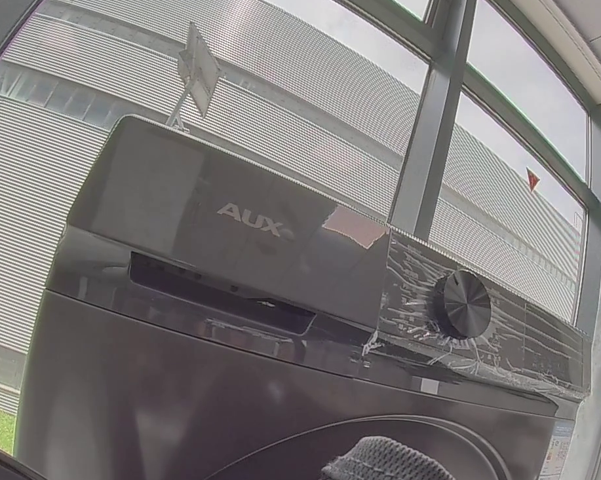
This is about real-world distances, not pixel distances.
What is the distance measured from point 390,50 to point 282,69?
1.602ft

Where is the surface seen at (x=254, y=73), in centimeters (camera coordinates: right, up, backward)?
(-16.0, 55.6, -110.4)

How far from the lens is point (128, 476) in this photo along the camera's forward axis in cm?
17.6

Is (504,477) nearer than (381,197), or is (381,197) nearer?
(504,477)

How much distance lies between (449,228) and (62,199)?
1258 mm

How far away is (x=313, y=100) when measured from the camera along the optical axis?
3.816 ft

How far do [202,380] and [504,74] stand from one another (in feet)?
6.558

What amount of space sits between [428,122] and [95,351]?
131.3 cm

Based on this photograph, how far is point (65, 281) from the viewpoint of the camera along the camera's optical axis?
186 mm

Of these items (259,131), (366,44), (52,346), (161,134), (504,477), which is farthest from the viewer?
(366,44)

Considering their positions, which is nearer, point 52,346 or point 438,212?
point 52,346

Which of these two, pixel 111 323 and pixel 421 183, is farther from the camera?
pixel 421 183

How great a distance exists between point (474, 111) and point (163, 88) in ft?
4.096

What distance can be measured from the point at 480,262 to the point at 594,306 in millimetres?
997

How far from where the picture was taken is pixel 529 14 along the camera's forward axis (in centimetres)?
163.7

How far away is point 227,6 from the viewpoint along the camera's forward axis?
111.2 centimetres

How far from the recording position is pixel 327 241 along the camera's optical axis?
23.9 cm

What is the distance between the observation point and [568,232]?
5.384 feet

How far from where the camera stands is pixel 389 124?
4.160 feet

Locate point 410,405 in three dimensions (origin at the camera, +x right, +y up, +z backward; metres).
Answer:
(0.088, -0.133, -0.244)

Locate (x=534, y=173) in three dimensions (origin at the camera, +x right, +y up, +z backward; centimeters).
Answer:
(120.0, 39.0, -153.7)

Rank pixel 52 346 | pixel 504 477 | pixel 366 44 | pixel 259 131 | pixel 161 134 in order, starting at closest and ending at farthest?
1. pixel 52 346
2. pixel 161 134
3. pixel 504 477
4. pixel 259 131
5. pixel 366 44

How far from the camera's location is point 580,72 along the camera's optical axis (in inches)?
70.31
